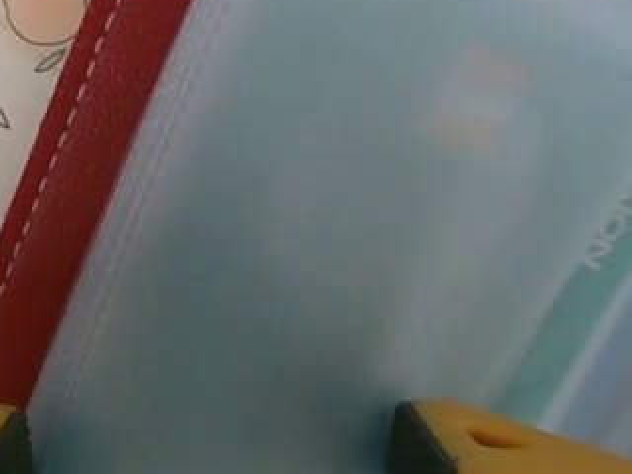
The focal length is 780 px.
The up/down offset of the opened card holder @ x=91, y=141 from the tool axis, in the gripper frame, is 3.3 centimeters up.
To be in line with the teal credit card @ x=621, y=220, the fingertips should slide 4.7 centimeters right.
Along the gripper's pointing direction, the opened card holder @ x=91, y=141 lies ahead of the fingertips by 1.5 centimeters.
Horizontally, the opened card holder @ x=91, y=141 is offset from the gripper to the left.
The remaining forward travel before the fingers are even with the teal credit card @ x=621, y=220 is 0.8 centimeters.
